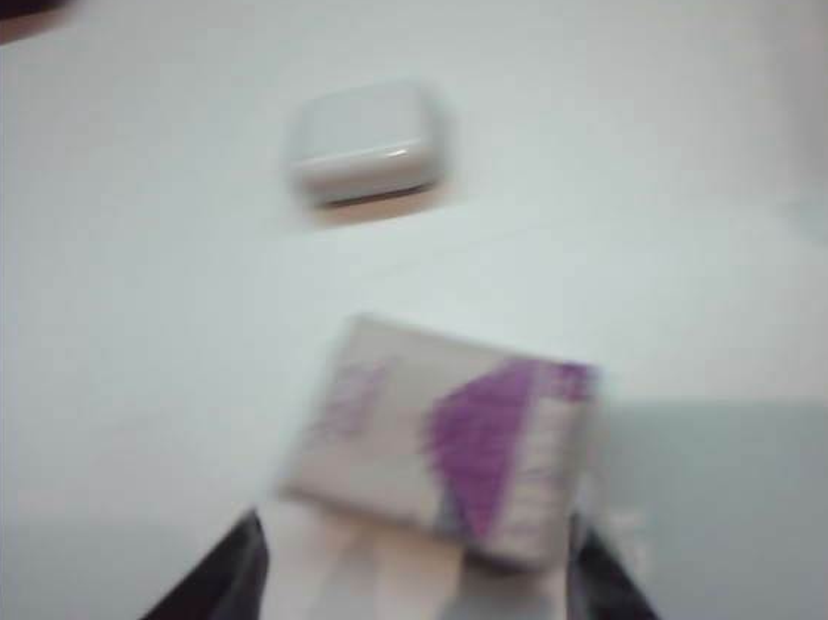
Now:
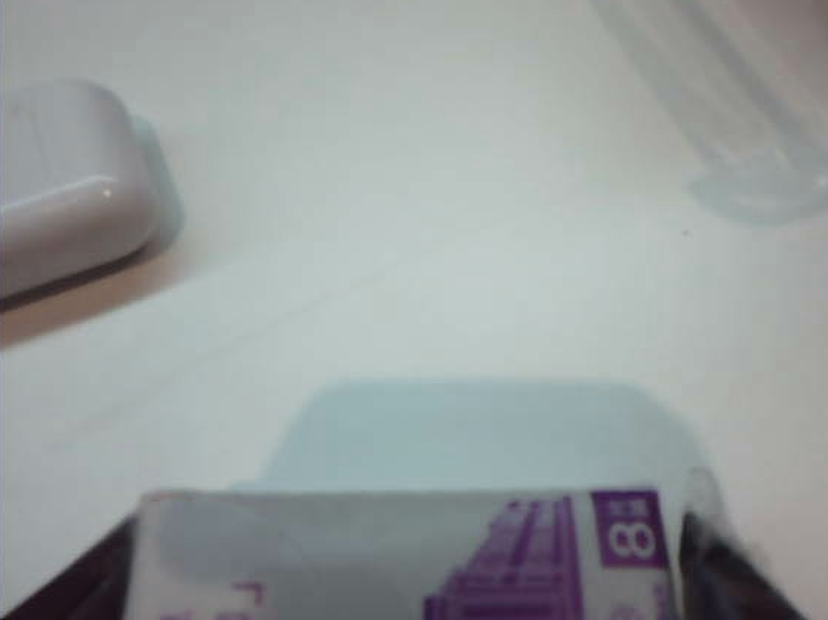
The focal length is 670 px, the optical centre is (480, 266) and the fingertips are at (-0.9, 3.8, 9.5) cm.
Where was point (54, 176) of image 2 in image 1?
[384, 138]
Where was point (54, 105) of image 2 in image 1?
[391, 96]
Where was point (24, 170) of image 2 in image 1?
[369, 132]
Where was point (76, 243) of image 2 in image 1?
[389, 177]
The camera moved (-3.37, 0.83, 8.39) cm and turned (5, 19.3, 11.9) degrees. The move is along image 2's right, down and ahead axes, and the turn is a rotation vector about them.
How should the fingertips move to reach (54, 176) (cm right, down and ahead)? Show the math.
In image 1: (384, 138)
Lens distortion: small
Without the rotation = (384, 138) rotated by (-5, -19.3, -11.9) degrees = (114, 236)
Parallax in x = 114 − 54 = 60 px
Pixels from centre = 114 − 480 = -366 px
Depth = (focal length × move right − pixels from centre × move ahead) / parallax = (670 × (-3.37) − (-366) × 8.39) / 60 = (-2257.9 − (-3070.74)) / 60 = 812.84 / 60 = 13.5 cm
Right of the camera = (x − centre x) × depth / focal length = (54 − 480) × 13.5 / 670 = -8.6 cm
Down from the camera = (y − centre y) × depth / focal length = (176 − 266) × 13.5 / 670 = -1.8 cm
Offset = (right, down, depth) − fingertips = (-8.6, -1.8, 13.5) − (-0.9, 3.8, 9.5) = (-7.7, -5.6, 4.0) cm
Between the fingers? no
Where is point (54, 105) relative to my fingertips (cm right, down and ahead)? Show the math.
In image 1: (391, 96)
Lens distortion: small
Without the rotation = (391, 96) rotated by (-5, -19.3, -11.9) degrees = (114, 190)
Parallax in y = 190 − 105 = 85 px
Pixels from centre = 190 − 266 = -76 px
Depth = (focal length × move down − pixels from centre × move ahead) / parallax = (670 × 0.83 − (-76) × 8.39) / 85 = (556.1 − (-637.64)) / 85 = 1193.74 / 85 = 14.0 cm
Right of the camera = (x − centre x) × depth / focal length = (54 − 480) × 14.0 / 670 = -8.9 cm
Down from the camera = (y − centre y) × depth / focal length = (105 − 266) × 14.0 / 670 = -3.4 cm
Offset = (right, down, depth) − fingertips = (-8.9, -3.4, 14.0) − (-0.9, 3.8, 9.5) = (-8.0, -7.2, 4.5) cm
Between the fingers? no
